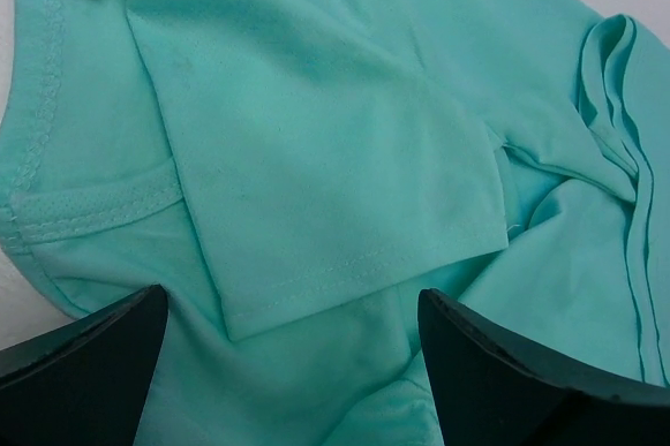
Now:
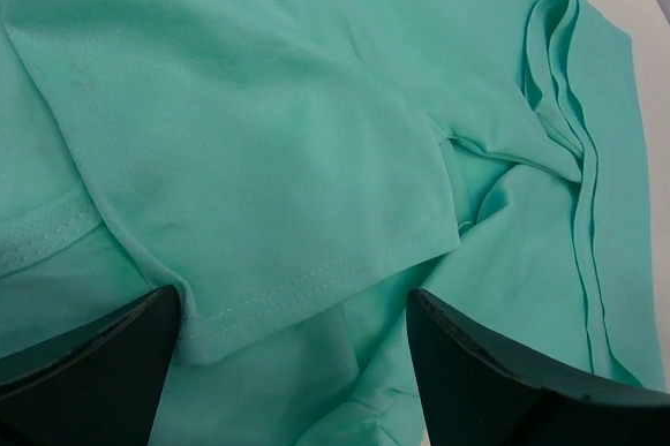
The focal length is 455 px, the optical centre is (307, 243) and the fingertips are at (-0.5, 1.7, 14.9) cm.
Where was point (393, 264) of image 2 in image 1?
[443, 256]
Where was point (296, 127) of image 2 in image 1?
[362, 124]
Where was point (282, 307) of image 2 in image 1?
[338, 284]
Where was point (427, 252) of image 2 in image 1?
[476, 249]
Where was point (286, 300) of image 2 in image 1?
[342, 278]
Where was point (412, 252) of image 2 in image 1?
[461, 247]
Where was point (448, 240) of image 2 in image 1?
[497, 239]
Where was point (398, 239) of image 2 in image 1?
[449, 233]
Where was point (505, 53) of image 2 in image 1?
[561, 72]
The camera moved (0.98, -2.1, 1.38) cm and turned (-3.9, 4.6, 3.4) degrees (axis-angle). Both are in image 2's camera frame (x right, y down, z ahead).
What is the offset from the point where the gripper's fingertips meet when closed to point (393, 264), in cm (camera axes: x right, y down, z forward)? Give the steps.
Match in image 1: (443, 256)
Lens distortion: small
Corrected for the turn = (443, 256) rotated by (3.9, -4.6, -3.4) degrees = (404, 218)
Parallax in y = 218 - 264 = -46 px
Pixels from centre = 218 - 243 = -25 px
Depth = (focal length * move down - pixels from centre * move ahead) / parallax = (455 * (-2.1) - (-25) * 1.38) / (-46) = (-955.5 - (-34.5)) / (-46) = -921 / (-46) = 20.0 cm
Right of the camera = (x - centre x) * depth / focal length = (393 - 307) * 20.0 / 455 = 3.8 cm
Down from the camera = (y - centre y) * depth / focal length = (264 - 243) * 20.0 / 455 = 0.9 cm
Offset = (right, down, depth) - fingertips = (3.8, 0.9, 20.0) - (-0.5, 1.7, 14.9) = (4.3, -0.8, 5.1) cm
Would the fingertips close on that exact spot? no
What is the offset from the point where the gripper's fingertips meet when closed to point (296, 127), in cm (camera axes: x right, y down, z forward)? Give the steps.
Match in image 1: (362, 124)
Lens distortion: small
Corrected for the turn = (362, 124) rotated by (3.9, -4.6, -3.4) degrees = (318, 89)
Parallax in y = 89 - 127 = -38 px
Pixels from centre = 89 - 243 = -154 px
Depth = (focal length * move down - pixels from centre * move ahead) / parallax = (455 * (-2.1) - (-154) * 1.38) / (-38) = (-955.5 - (-212.52)) / (-38) = -742.98 / (-38) = 19.6 cm
Right of the camera = (x - centre x) * depth / focal length = (296 - 307) * 19.6 / 455 = -0.5 cm
Down from the camera = (y - centre y) * depth / focal length = (127 - 243) * 19.6 / 455 = -5.0 cm
Offset = (right, down, depth) - fingertips = (-0.5, -5.0, 19.6) - (-0.5, 1.7, 14.9) = (0.0, -6.7, 4.7) cm
Would the fingertips close on that exact spot? no
